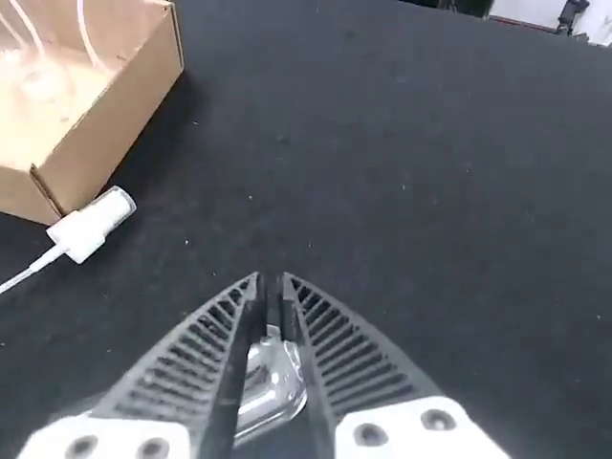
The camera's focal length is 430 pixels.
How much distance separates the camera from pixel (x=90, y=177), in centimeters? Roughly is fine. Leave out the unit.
23
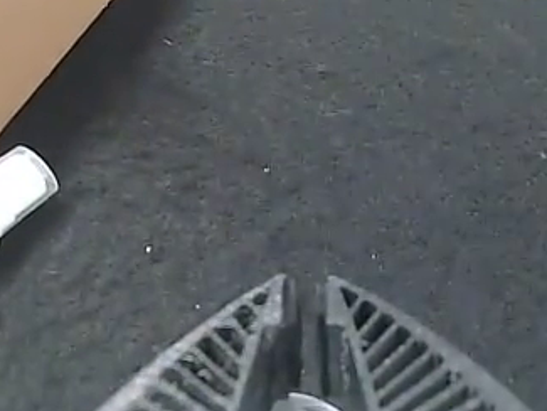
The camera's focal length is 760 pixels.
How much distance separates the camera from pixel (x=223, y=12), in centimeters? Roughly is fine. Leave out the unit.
29
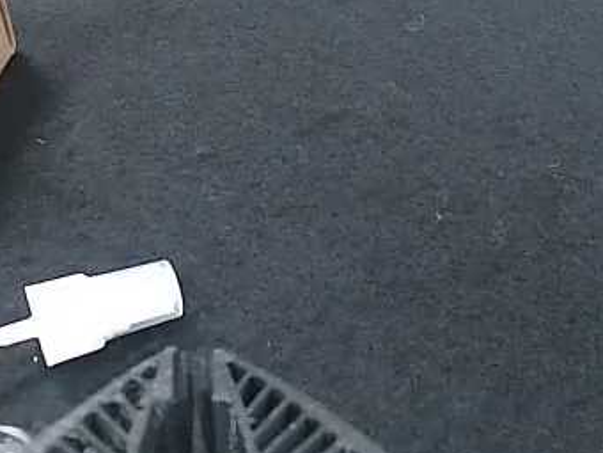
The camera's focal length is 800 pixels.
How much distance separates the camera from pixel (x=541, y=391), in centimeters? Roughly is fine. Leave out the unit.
23
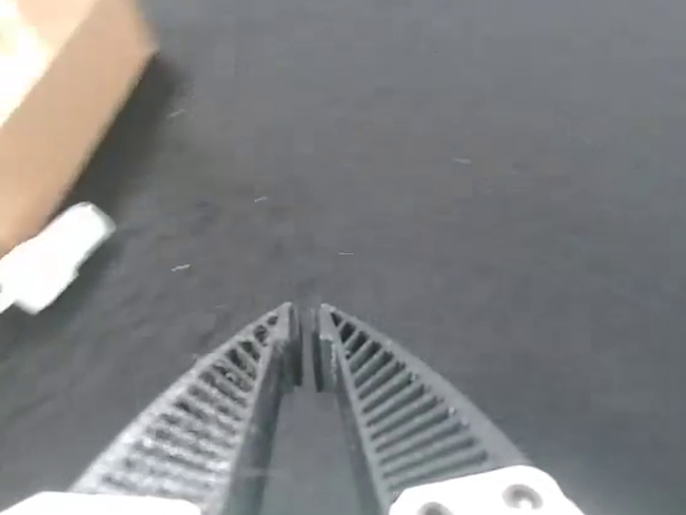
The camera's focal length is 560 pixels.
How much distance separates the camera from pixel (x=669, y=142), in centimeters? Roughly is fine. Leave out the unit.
25
